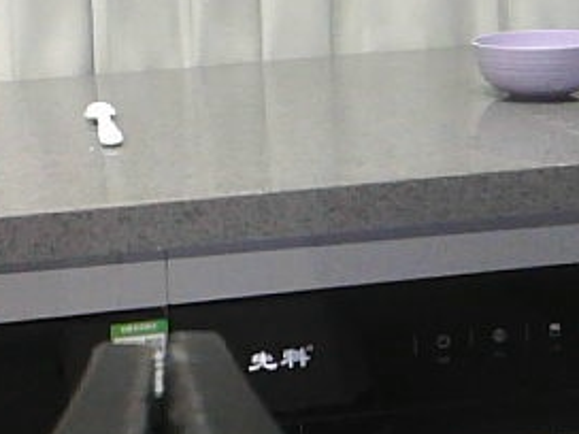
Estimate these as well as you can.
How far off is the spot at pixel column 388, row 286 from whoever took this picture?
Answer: 0.860 meters
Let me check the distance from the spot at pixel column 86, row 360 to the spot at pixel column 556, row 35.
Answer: 0.626 meters
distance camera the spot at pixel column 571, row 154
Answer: 0.881 meters
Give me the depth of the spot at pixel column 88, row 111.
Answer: 1.074 meters
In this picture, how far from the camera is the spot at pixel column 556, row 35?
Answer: 1.146 meters
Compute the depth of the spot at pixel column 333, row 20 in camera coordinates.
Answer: 1.446 meters
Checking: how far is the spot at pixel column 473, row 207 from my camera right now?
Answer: 0.844 meters
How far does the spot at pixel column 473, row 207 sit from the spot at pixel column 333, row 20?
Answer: 0.662 meters
